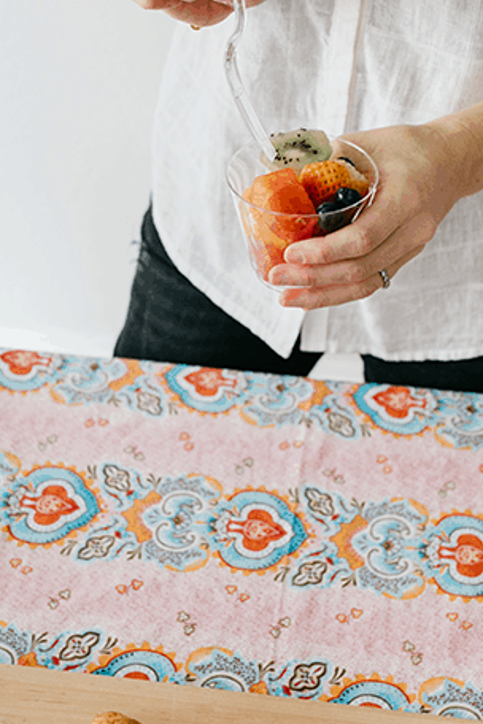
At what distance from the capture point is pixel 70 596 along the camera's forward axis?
888 millimetres

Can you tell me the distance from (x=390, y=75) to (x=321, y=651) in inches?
21.1

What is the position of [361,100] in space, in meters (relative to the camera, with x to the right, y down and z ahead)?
(0.12, -0.26, 1.10)

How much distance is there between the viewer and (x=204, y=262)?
1226 millimetres

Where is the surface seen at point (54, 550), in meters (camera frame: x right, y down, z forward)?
(-0.15, 0.15, 0.92)

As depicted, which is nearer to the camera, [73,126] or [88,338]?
[73,126]

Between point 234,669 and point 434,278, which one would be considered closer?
point 234,669

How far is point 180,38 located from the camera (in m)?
1.25

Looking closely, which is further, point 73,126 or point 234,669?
point 73,126

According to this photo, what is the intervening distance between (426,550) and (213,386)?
0.26 meters

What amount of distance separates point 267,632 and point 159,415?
248mm

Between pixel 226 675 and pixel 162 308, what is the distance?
51cm

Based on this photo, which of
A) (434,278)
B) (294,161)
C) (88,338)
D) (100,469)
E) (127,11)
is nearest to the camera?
(294,161)

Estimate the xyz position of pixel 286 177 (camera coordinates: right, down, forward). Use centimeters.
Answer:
(3, -13, 78)

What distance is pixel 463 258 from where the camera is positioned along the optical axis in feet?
3.84

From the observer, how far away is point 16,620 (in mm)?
871

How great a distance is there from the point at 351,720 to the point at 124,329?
0.62m

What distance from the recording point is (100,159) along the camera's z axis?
6.39ft

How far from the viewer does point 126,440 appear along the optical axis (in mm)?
1014

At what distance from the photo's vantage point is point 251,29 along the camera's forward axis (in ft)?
3.52

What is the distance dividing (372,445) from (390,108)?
329mm

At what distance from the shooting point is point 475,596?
2.94 ft

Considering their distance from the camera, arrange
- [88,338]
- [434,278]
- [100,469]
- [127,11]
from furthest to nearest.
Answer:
[88,338] > [127,11] > [434,278] > [100,469]
